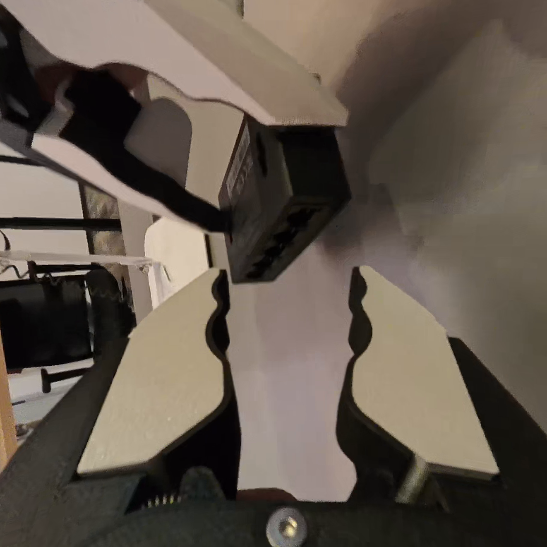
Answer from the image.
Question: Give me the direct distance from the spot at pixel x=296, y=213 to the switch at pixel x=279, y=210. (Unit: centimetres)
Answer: 0.7 centimetres.

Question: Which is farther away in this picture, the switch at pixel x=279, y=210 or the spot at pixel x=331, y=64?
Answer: The spot at pixel x=331, y=64.

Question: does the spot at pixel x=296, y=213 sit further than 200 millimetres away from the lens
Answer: No.

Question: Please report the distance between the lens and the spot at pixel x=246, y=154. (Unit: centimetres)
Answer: 14.0 centimetres.

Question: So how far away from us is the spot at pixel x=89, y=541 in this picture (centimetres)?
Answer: 4.7 centimetres.

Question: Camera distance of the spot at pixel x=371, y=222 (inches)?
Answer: 6.4 inches.

